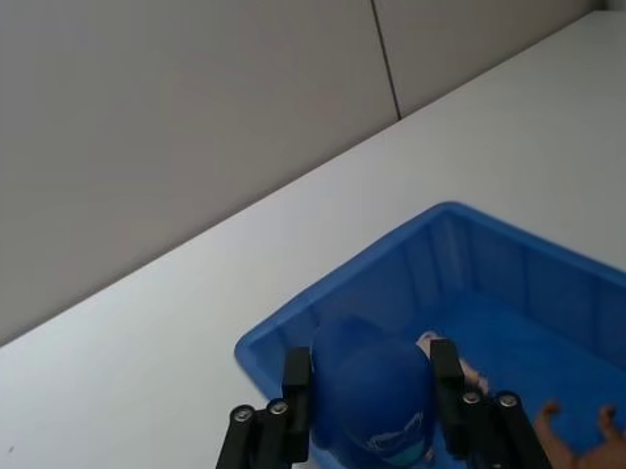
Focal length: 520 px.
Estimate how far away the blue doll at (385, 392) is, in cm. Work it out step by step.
Real size ≈ 3.6 cm
Endpoints: (315, 394), (432, 392)
Size in the image = √((432 - 315)² + (394 - 392)²) = 117 px
Distance from the camera = focal length · real size / size in the image = 520 · 3.6 / 117 = 16.0 cm
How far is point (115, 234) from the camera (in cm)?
50.6
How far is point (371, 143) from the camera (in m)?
0.630
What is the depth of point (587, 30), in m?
0.791
